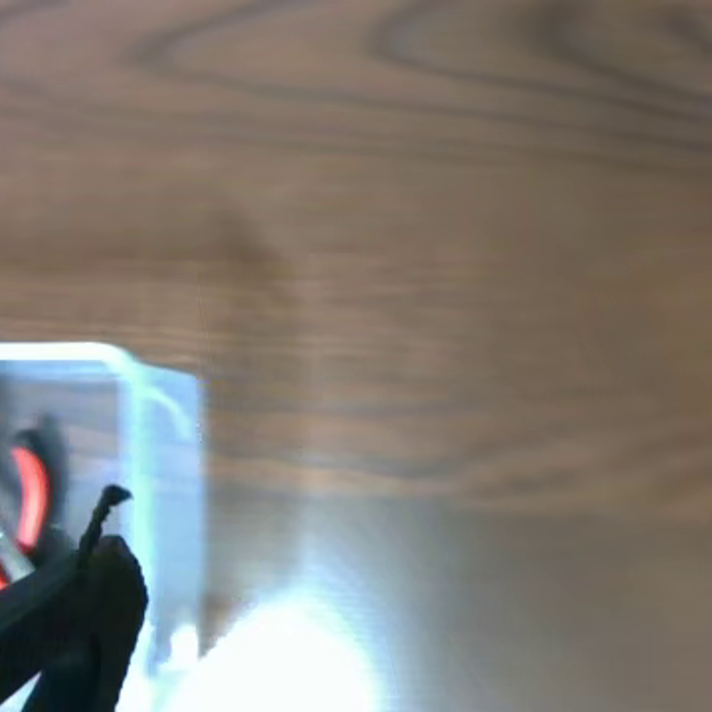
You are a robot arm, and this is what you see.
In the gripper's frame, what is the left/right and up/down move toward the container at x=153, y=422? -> 16.1 centimeters left, 11.0 centimeters down
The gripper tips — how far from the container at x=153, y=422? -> 30.3 centimeters
